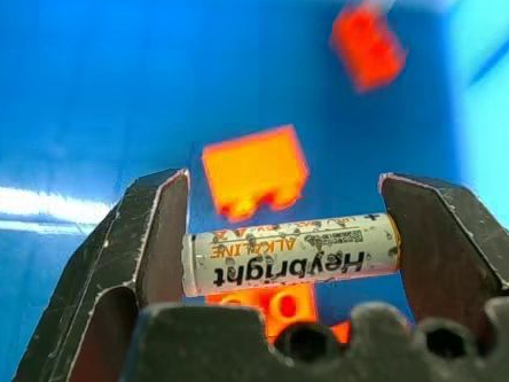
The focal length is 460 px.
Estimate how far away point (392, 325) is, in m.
0.056
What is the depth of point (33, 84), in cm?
19.9
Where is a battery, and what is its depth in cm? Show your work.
Position in the image: (346, 247)
Edge pixels: (184, 265), (399, 241)
Apparent span = sqrt((399 - 184)**2 + (265 - 241)**2) = 216 px
Physical span ~ 4.5 cm
Distance from the camera = focal length * physical span / apparent span = 460 * 4.5 / 216 = 9.6 cm
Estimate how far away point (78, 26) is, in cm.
21.1
